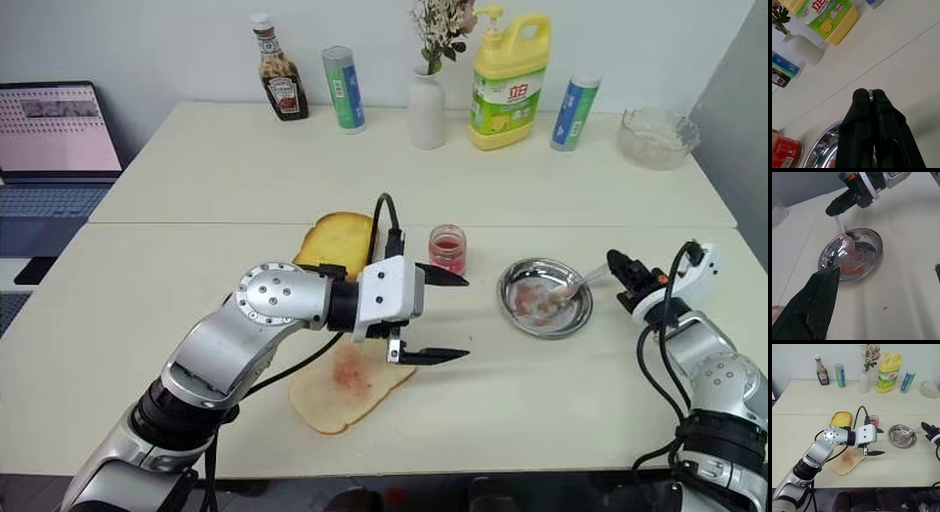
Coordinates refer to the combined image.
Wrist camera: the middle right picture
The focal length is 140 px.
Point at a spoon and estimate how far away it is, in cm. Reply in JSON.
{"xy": [845, 234], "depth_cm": 31.0}
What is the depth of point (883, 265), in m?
0.259
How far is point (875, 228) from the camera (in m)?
0.336
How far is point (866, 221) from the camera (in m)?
0.367
